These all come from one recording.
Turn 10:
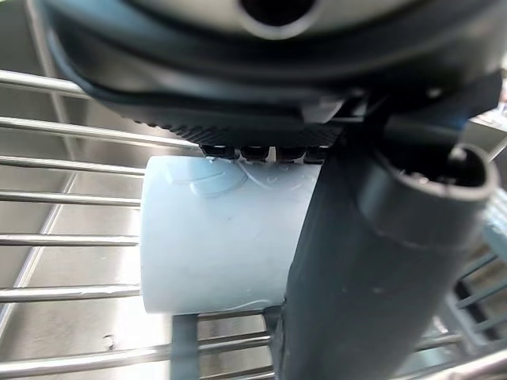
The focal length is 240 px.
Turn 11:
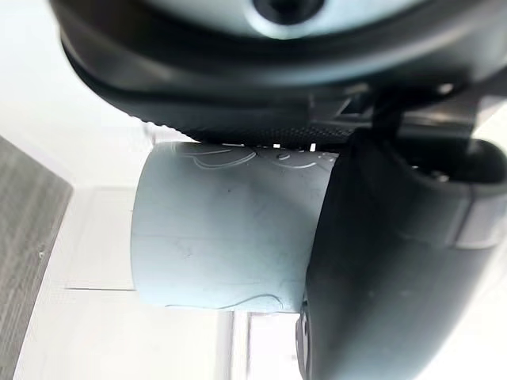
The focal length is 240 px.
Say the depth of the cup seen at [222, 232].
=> roughly 7.5cm
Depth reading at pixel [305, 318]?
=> roughly 7.4cm
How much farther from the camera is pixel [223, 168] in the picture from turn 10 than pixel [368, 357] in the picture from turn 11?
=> 3.6cm
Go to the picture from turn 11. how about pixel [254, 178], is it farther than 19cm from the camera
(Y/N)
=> N
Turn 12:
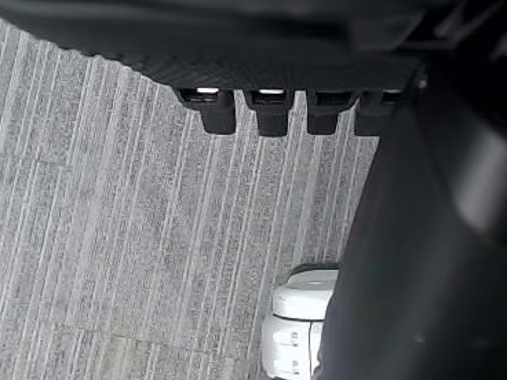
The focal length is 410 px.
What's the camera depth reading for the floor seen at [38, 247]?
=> roughly 64.0cm
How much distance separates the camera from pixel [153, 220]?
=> roughly 62.6cm
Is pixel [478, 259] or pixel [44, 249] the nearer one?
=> pixel [478, 259]
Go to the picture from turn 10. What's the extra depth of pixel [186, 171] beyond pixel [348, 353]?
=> roughly 2.2cm
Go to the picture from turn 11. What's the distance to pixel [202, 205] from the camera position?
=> roughly 7.6cm
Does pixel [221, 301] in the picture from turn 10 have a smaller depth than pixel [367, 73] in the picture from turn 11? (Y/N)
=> N
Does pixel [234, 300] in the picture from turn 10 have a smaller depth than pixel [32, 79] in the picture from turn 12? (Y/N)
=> Y
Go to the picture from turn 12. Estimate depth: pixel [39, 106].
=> roughly 64.8cm
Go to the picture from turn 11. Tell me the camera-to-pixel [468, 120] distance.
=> roughly 4.5cm
